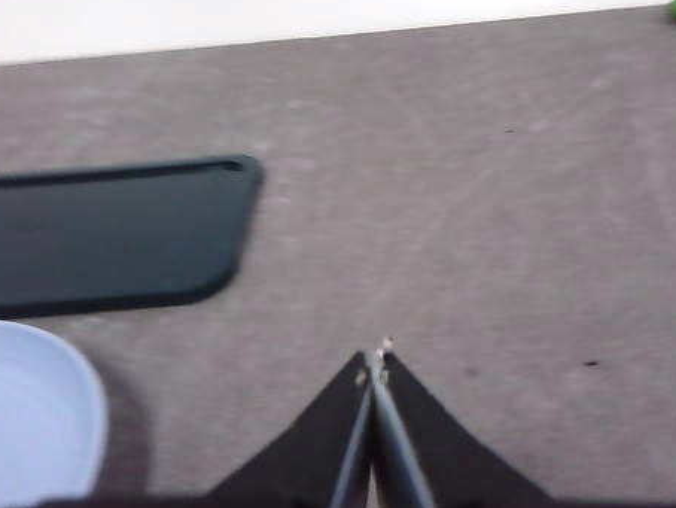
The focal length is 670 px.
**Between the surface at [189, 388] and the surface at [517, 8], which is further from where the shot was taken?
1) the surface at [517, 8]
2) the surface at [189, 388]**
1

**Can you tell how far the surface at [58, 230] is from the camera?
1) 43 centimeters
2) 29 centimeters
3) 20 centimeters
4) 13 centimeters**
1

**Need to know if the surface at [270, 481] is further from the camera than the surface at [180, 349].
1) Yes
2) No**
2

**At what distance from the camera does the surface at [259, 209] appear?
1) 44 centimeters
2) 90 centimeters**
1

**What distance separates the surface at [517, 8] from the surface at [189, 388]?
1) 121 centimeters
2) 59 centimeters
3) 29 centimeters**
2

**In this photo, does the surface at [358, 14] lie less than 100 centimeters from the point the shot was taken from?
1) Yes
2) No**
1

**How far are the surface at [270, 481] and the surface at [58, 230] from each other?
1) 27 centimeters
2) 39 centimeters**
2

